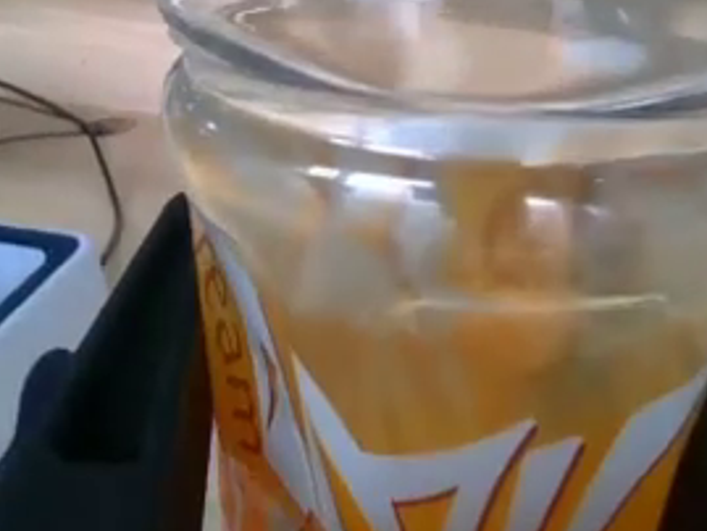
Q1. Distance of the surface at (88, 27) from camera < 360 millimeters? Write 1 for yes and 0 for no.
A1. 0

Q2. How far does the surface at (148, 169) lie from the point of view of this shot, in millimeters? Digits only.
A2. 656

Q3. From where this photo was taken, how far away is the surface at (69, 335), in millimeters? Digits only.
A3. 391

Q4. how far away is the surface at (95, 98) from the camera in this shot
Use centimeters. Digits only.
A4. 79.0

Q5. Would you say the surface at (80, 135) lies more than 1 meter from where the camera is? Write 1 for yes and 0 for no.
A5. 0

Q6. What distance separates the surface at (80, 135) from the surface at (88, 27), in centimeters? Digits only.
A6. 10.2

